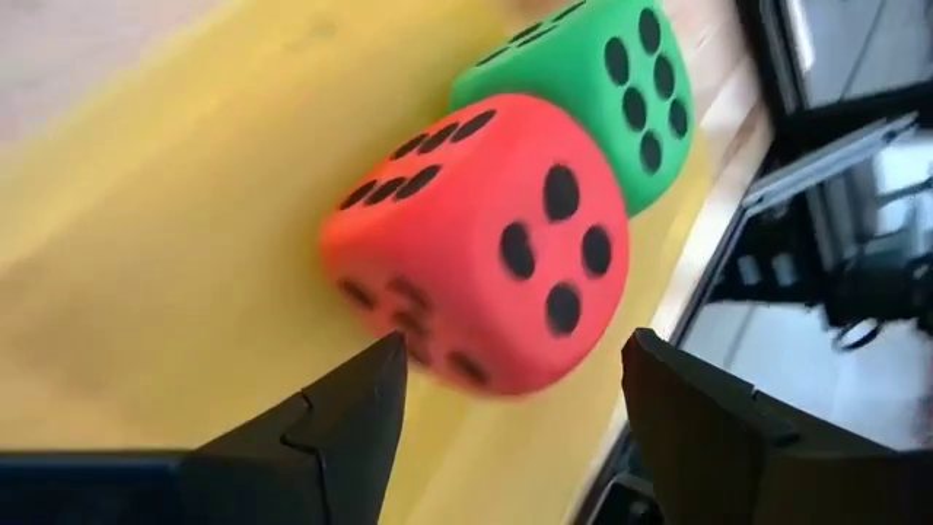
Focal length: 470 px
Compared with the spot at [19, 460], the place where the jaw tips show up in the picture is higher.
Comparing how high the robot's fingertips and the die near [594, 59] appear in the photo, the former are lower.
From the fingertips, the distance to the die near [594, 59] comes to 4.2in.
